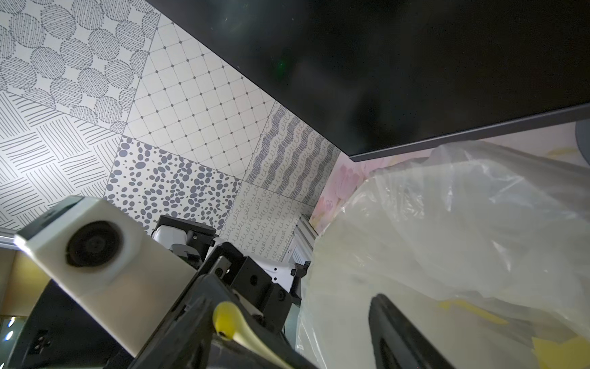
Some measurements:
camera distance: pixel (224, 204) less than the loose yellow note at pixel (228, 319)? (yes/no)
no
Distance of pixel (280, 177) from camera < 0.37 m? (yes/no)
no
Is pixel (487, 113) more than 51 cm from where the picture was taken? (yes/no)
no
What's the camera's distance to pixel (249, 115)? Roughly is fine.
Along the camera's viewing axis, pixel (249, 115) is 71 cm out.
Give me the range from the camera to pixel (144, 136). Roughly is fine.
Pixel (144, 136) has a depth from the camera of 62 cm.
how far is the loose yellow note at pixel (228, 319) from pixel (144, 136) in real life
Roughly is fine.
Going straight from pixel (144, 136) to the loose yellow note at pixel (228, 319) covers 68 cm.
